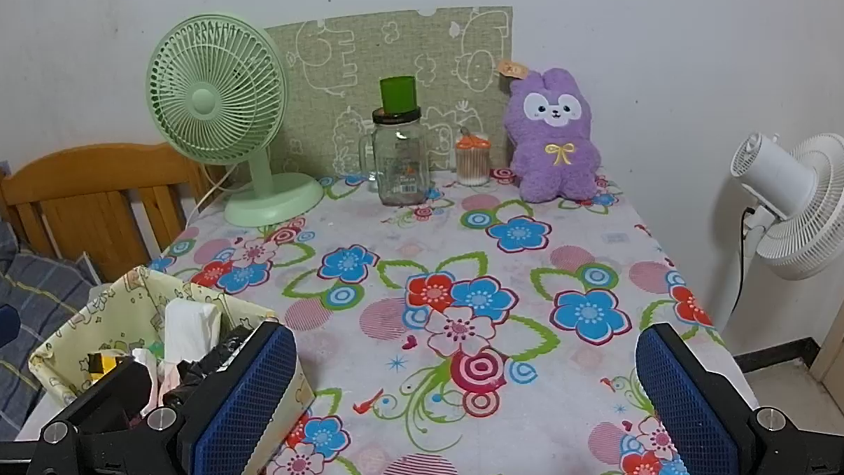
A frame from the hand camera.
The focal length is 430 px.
In 'from the camera, the white floor fan is on the ___ of the purple plush toy', which option is incorrect, left or right? left
A tight bounding box around the white floor fan must grow to also include the purple plush toy. Which side edge has to be pushed outward, the left or right one? left
To centre the fabric box seen at (124, 319) in the shot, which way should the camera pan, left or right? left
Would the fabric box seen at (124, 319) mostly fit inside a crop of the image's right half? no
